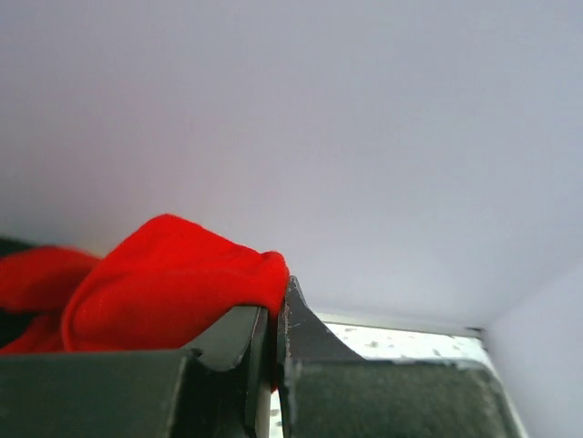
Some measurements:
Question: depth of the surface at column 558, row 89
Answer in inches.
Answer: 18.7 inches.

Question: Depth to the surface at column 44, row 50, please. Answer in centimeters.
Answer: Depth: 37.2 centimeters.

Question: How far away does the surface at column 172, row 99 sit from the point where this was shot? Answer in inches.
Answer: Roughly 16.7 inches from the viewpoint.

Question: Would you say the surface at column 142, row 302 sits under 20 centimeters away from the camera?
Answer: Yes.

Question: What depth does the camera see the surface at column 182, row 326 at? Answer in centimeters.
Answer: It's roughly 11.6 centimeters from the lens.

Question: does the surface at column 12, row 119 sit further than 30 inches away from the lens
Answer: No.

